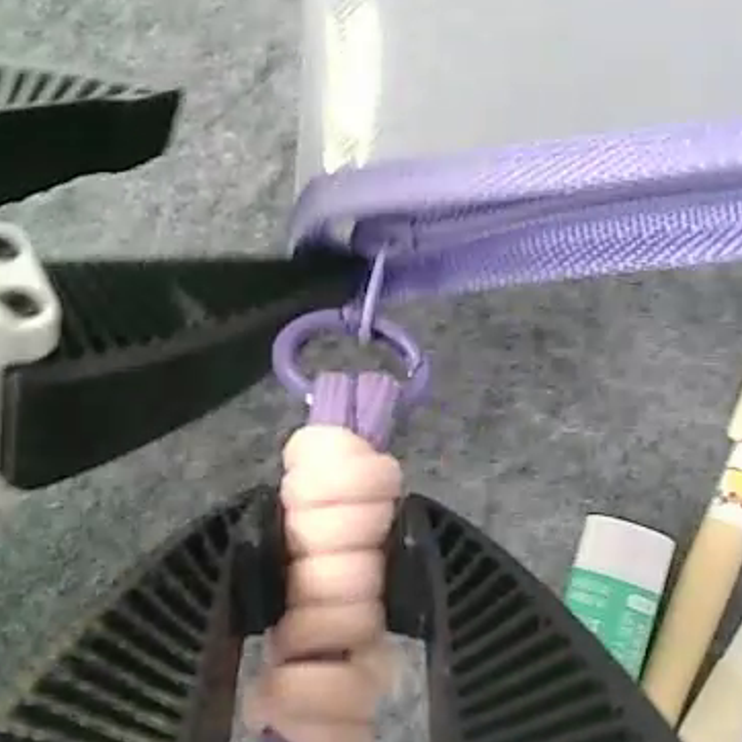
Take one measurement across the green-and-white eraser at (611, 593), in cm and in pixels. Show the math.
Real span ≈ 2.0 cm
Endpoints: (566, 580), (656, 606)
Span in pixels = √((656 - 566)² + (606 - 580)²) = 94 px
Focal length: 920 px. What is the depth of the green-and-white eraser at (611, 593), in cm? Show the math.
Depth = focal length × real span / span in pixels = 920 × 2.0 / 94 = 19.6 cm
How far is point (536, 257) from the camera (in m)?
0.17
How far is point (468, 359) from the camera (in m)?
0.24
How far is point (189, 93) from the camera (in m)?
0.28
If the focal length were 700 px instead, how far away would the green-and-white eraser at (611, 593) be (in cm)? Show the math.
Depth = focal length × real span / span in pixels = 700 × 2.0 / 94 = 14.9 cm
